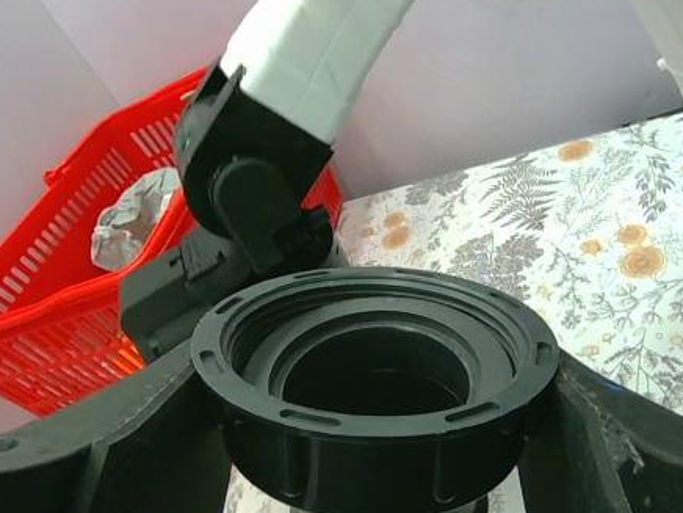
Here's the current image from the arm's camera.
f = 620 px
What is the Euclidean distance from the gripper fingertips to the black ribbed hose at column 373, row 349? Use m. Tell me briefly.
That's about 0.013m.
